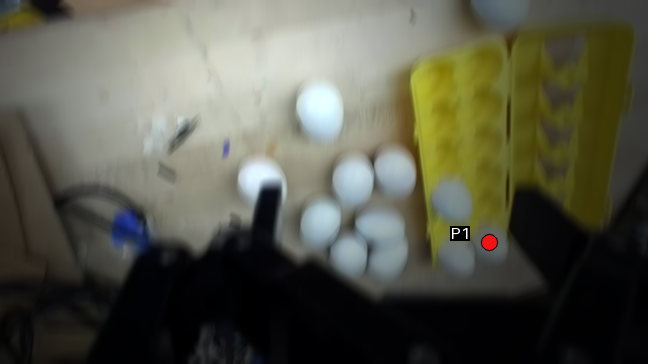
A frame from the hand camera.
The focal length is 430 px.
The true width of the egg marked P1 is 0.046 m.
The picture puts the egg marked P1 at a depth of 0.529 m.
